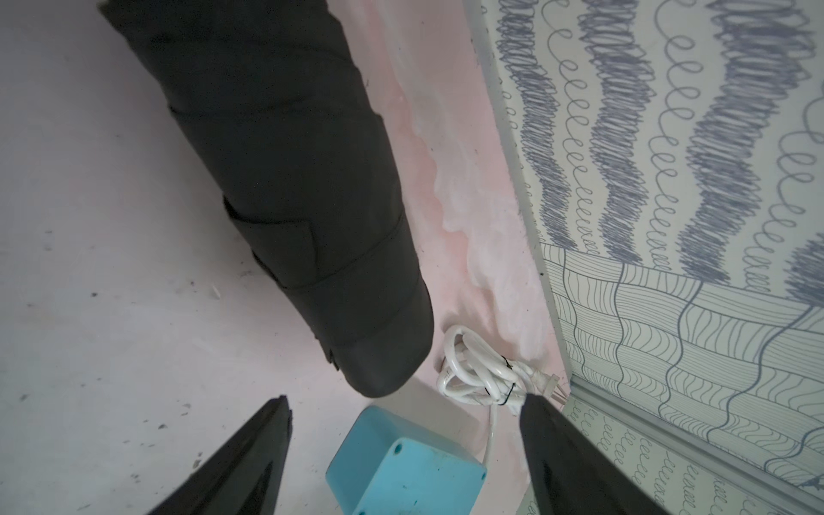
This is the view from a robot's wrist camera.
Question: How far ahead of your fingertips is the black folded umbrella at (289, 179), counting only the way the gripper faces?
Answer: 21 mm.

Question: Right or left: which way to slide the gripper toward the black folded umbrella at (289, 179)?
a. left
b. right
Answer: a. left

